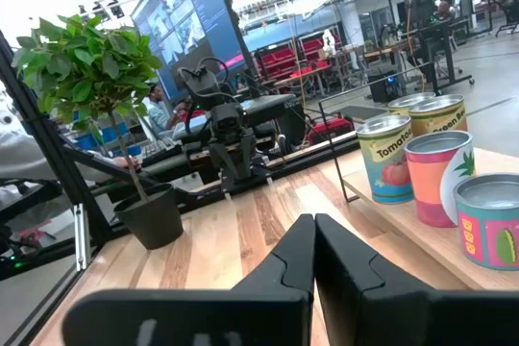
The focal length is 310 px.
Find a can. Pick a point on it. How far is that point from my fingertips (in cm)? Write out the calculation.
Where the fingertips would meet: pixel (315, 229), depth ≈ 10.9 cm
Can: pixel (499, 198), depth ≈ 25.6 cm
Ahead = object depth - fingertip depth = 25.6 - 10.9 = 14.7 cm
Right of the fingertips ≈ 16.7 cm
Down from the fingertips ≈ 0.0 cm
Straight-line distance = √(ahead² + right² + down²) = √(14.7² + 16.7² + 0.0²) = 22.2 cm
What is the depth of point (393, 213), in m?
0.367
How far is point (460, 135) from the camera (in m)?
0.319
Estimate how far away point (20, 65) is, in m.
0.491
